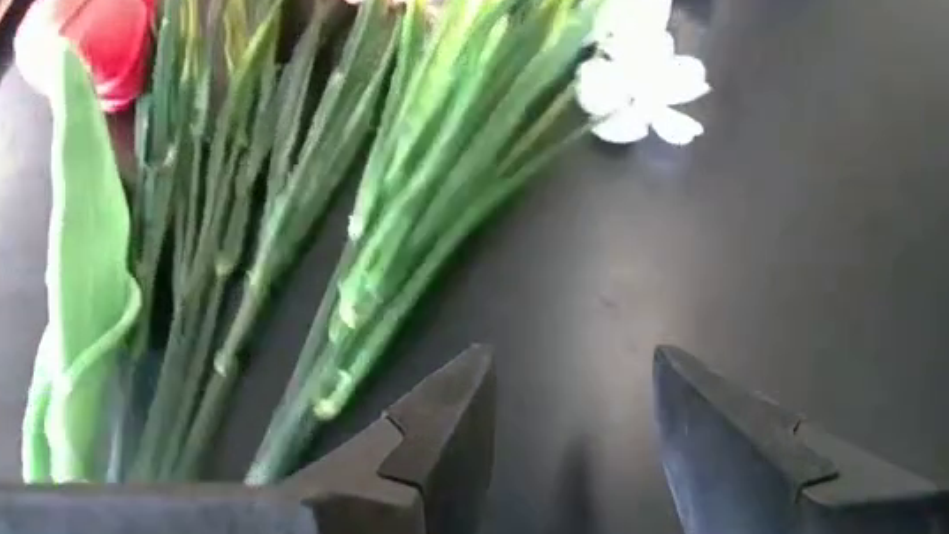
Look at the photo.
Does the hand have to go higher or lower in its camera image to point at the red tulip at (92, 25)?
Up

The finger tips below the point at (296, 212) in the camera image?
Yes

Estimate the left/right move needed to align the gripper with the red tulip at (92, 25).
13.0 centimeters left

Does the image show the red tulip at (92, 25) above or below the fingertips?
Above

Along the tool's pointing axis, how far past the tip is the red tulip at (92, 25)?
Approx. 7.3 centimeters

